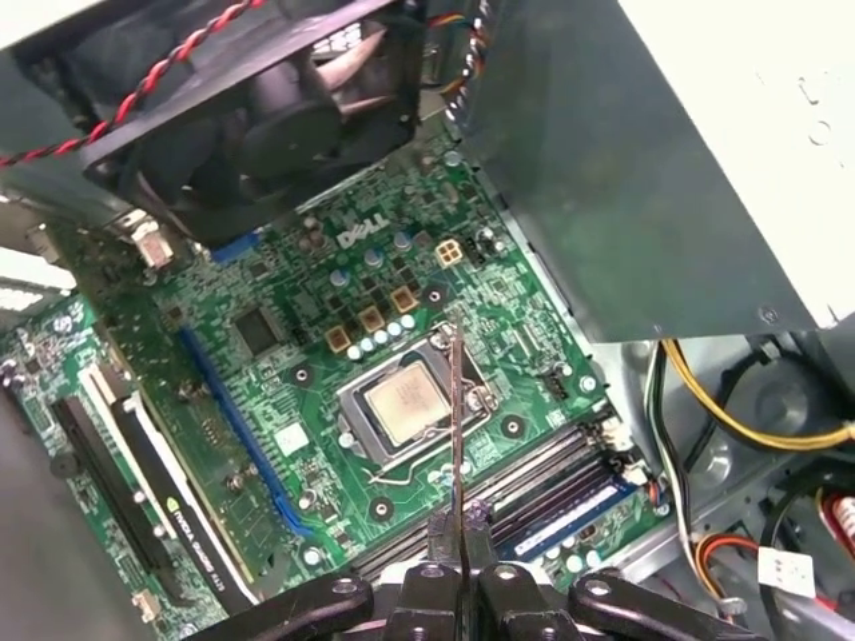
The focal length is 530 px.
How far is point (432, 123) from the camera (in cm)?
26.7
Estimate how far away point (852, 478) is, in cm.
22.8
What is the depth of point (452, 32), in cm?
21.1
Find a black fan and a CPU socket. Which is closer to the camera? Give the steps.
Black fan: at (269, 126), depth ≈ 14.9 cm
CPU socket: at (396, 407), depth ≈ 25.2 cm
Depths: 14.9 < 25.2
Closer to the camera: black fan
